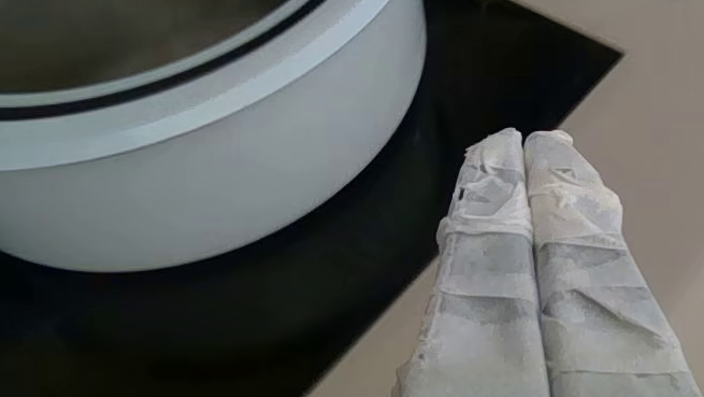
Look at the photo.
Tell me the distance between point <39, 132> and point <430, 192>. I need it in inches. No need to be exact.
8 inches

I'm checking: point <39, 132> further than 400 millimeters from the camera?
no

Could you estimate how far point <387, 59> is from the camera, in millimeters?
367 millimeters

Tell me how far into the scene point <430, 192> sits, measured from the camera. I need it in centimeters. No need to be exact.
40 centimeters

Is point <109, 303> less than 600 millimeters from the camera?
yes

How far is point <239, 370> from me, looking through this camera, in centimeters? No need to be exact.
36 centimeters

